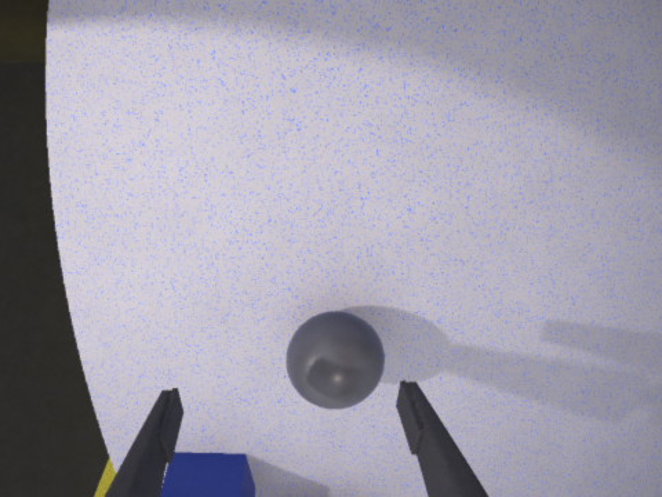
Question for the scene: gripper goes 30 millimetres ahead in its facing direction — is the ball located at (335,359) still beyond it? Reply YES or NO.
YES
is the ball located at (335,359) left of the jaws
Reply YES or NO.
NO
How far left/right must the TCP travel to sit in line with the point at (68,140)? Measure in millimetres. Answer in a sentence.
Centering the tool tip on the point at (68,140) calls for a sideways translation of 124 millimetres to the left.
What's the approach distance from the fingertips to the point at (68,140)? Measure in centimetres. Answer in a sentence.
The axial distance from the jaws to the point at (68,140) is 9.6 centimetres.
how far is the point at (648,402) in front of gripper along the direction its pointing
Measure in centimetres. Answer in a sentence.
Depth-wise, along the approach, the point at (648,402) lies in front of the fingers by 8.3 centimetres.
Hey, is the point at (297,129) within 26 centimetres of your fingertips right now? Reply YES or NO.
YES
